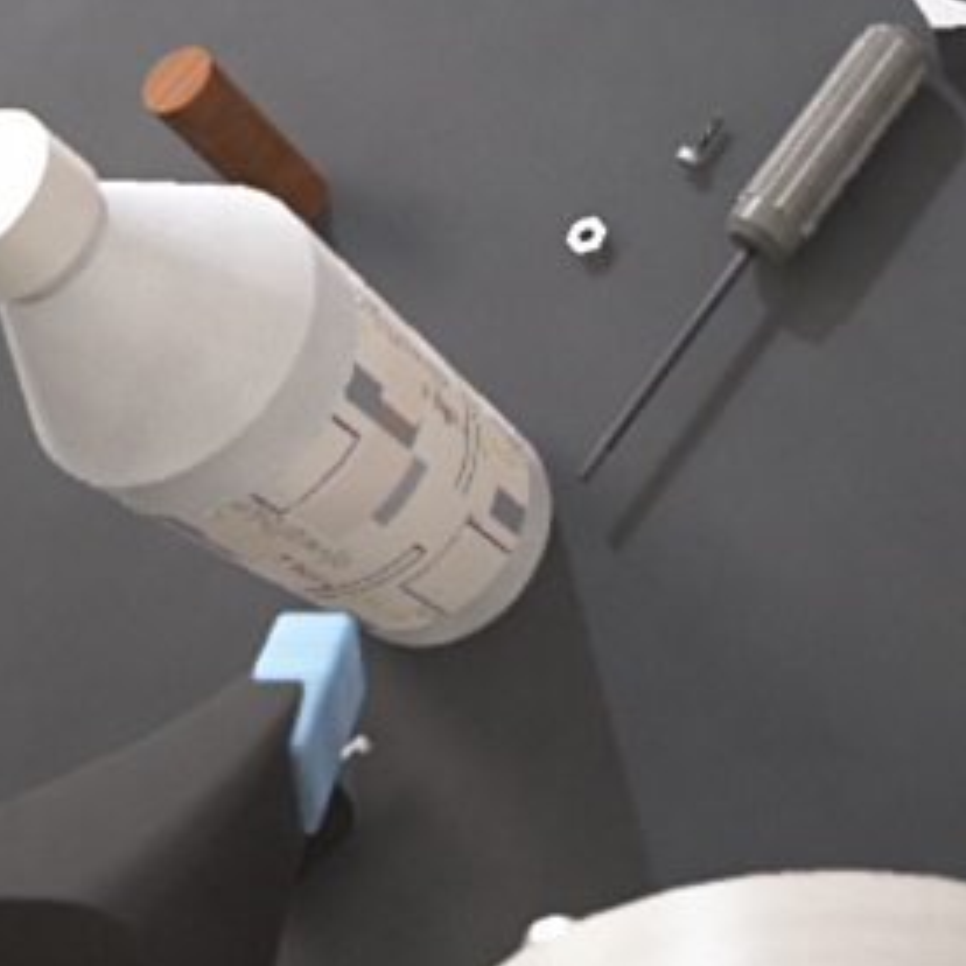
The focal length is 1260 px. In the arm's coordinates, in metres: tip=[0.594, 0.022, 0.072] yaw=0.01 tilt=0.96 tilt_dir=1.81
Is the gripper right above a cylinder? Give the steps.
Cylinder: at (232, 131)
Spot straight below the gripper: (947, 842)
Error right in the picture ≈ -0.188 m
Error up in the picture ≈ 0.205 m
Picture right, in the arm's axes = (cos(yaw), sin(yaw)) = (cos(0.01), sin(0.01)) = (1.000, 0.010)
Picture up, in the arm's axes = (-sin(yaw), cos(yaw)) = (-0.010, 1.000)
Move = error right · picture right + error up · picture up = -0.188 · (1.000, 0.010) + 0.205 · (-0.010, 1.000) = (-0.190, 0.203) m
Target = tip + move = (0.594, 0.022) + (-0.190, 0.203) = (0.404, 0.225) m
Distance to move = √((-0.190)² + 0.203²) = 0.278 m
Lined up (within 0.02 m)? 0.278 ≥ 0.02, so no
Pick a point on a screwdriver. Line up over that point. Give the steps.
Screwdriver: at (803, 180)
Spot straight below the gripper: (947, 842)
Error right in the picture ≈ -0.020 m
Error up in the picture ≈ 0.166 m
Picture right, in the arm's axes = (cos(yaw), sin(yaw)) = (cos(0.01), sin(0.01)) = (1.000, 0.010)
Picture up, in the arm's axes = (-sin(yaw), cos(yaw)) = (-0.010, 1.000)
Move = error right · picture right + error up · picture up = -0.020 · (1.000, 0.010) + 0.166 · (-0.010, 1.000) = (-0.022, 0.166) m
Target = tip + move = (0.594, 0.022) + (-0.022, 0.166) = (0.572, 0.188) m
Distance to move = √((-0.022)² + 0.166²) = 0.167 m
Lined up before the move (within 0.02 m)? 0.167 ≥ 0.02, so no
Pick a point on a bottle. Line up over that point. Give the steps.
Bottle: at (236, 383)
Spot straight below the gripper: (947, 842)
Error right in the picture ≈ -0.108 m
Error up in the picture ≈ 0.069 m
Picture right, in the arm's axes = (cos(yaw), sin(yaw)) = (cos(0.01), sin(0.01)) = (1.000, 0.010)
Picture up, in the arm's axes = (-sin(yaw), cos(yaw)) = (-0.010, 1.000)
Move = error right · picture right + error up · picture up = -0.108 · (1.000, 0.010) + 0.069 · (-0.010, 1.000) = (-0.109, 0.068) m
Target = tip + move = (0.594, 0.022) + (-0.109, 0.068) = (0.485, 0.090) m
Distance to move = √((-0.109)² + 0.068²) = 0.128 m
Lined up before the move (within 0.02 m)? 0.128 ≥ 0.02, so no
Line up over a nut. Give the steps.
Nut: at (586, 232)
Spot straight below the gripper: (947, 842)
Error right in the picture ≈ -0.090 m
Error up in the picture ≈ 0.176 m
Picture right, in the arm's axes = (cos(yaw), sin(yaw)) = (cos(0.01), sin(0.01)) = (1.000, 0.010)
Picture up, in the arm's axes = (-sin(yaw), cos(yaw)) = (-0.010, 1.000)
Move = error right · picture right + error up · picture up = -0.090 · (1.000, 0.010) + 0.176 · (-0.010, 1.000) = (-0.092, 0.175) m
Target = tip + move = (0.594, 0.022) + (-0.092, 0.175) = (0.502, 0.197) m
Distance to move = √((-0.092)² + 0.175²) = 0.198 m
Lined up before the move (within 0.02 m)? 0.198 ≥ 0.02, so no
